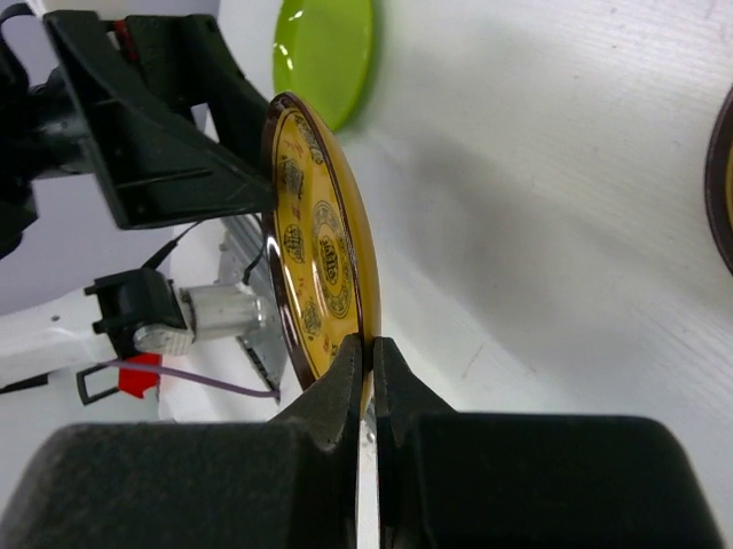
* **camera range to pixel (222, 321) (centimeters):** 50.1
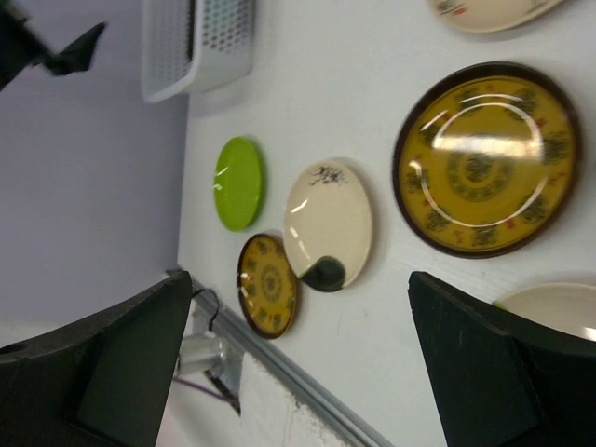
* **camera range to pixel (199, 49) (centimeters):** 48.4
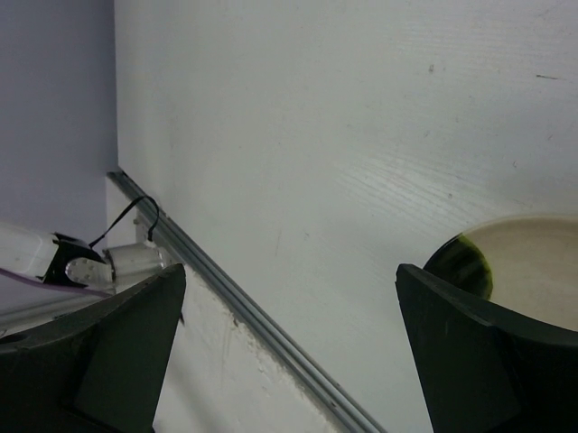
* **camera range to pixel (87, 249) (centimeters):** 49.9
